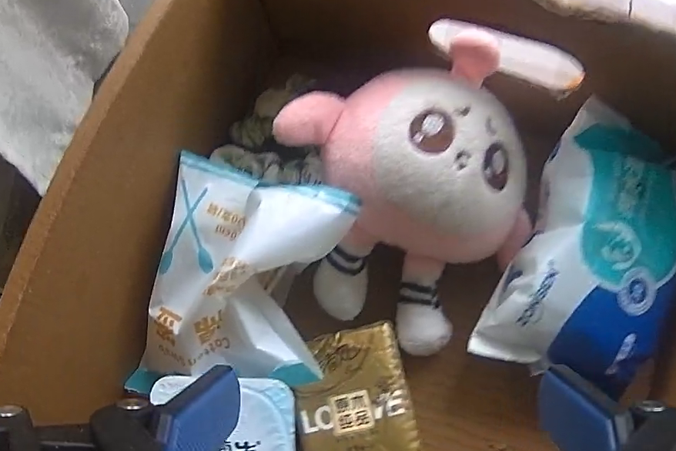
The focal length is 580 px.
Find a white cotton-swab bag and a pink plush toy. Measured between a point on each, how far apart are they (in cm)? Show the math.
White cotton-swab bag: pixel (232, 270), depth ≈ 22.8 cm
Pink plush toy: pixel (424, 180), depth ≈ 23.1 cm
Gap in the image plane ≈ 8.6 cm
Depth gap = 23.1 − 22.8 = 0.3 cm
Straight-line distance = √(gap in the image plane² + depth gap²) = √(8.6² + 0.3²) = 8.6 cm
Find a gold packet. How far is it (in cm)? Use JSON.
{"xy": [356, 411], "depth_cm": 25.0}
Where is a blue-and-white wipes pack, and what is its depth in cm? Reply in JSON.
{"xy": [608, 270], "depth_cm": 24.0}
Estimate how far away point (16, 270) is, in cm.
18.4
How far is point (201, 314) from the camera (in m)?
0.232
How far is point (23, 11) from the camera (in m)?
0.554
